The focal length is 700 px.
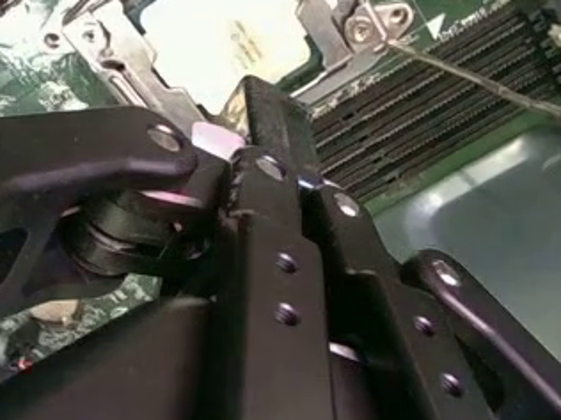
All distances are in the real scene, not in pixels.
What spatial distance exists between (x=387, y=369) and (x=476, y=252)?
6.03 inches

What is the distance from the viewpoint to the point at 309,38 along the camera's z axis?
22.0 cm

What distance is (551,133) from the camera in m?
0.253

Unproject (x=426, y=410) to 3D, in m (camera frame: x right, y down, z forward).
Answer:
(0.016, 0.022, 0.082)

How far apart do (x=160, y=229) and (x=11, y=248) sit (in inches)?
0.99

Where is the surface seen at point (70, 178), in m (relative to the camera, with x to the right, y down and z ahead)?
(-0.028, -0.004, 0.092)

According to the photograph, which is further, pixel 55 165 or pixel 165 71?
pixel 165 71

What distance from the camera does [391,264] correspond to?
11.9cm

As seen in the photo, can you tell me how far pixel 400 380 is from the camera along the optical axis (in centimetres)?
8.8

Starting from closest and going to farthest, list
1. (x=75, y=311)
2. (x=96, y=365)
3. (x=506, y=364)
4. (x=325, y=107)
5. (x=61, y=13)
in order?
1. (x=96, y=365)
2. (x=506, y=364)
3. (x=61, y=13)
4. (x=325, y=107)
5. (x=75, y=311)

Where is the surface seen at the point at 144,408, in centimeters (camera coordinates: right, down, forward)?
(-1.4, 2.0, 7.1)

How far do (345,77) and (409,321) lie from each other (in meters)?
0.150

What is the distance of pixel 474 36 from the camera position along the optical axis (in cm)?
22.9

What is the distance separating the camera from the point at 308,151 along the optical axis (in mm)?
146

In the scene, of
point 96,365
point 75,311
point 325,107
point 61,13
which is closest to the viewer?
point 96,365

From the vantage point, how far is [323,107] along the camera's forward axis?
0.241m

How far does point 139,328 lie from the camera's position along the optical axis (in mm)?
80

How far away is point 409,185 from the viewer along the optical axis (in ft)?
0.856

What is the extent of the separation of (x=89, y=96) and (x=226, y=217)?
13.9 cm

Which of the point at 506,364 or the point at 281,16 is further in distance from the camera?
the point at 281,16

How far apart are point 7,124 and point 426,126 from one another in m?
0.178

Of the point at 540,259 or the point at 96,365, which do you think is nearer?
the point at 96,365

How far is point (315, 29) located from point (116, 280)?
132 mm
